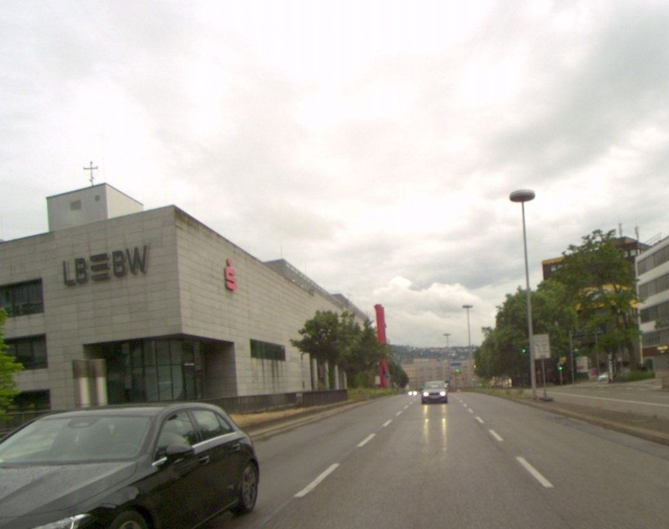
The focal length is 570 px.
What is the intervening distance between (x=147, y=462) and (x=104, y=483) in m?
0.99

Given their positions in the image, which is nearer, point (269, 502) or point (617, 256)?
point (269, 502)

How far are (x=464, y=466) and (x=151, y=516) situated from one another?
6.76 metres

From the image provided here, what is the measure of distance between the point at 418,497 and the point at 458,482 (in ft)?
3.92

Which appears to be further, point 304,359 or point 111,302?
point 304,359

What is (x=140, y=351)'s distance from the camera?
127 ft

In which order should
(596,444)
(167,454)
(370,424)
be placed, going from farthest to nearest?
(370,424) → (596,444) → (167,454)

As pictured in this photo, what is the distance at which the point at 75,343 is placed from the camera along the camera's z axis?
4013 centimetres

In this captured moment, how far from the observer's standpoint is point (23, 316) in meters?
42.9

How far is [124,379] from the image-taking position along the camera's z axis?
4149 cm

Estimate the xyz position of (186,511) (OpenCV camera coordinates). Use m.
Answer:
(-1.31, 2.23, 5.15)

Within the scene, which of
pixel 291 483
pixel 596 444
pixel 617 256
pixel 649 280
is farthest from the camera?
pixel 649 280

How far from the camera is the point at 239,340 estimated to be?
44.4 metres

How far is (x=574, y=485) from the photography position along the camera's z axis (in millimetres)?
7560

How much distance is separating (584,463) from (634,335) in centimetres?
5843

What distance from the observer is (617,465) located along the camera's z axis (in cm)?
895

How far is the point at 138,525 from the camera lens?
4519 mm

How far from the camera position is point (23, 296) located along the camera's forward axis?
45833mm

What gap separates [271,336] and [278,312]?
3.74 metres

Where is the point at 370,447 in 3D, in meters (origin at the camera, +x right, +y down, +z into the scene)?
(0.88, 4.46, 13.55)

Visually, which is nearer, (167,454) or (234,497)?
(167,454)

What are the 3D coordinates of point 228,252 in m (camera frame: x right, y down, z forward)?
(-7.20, -0.48, 44.69)

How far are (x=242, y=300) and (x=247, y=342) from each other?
317cm
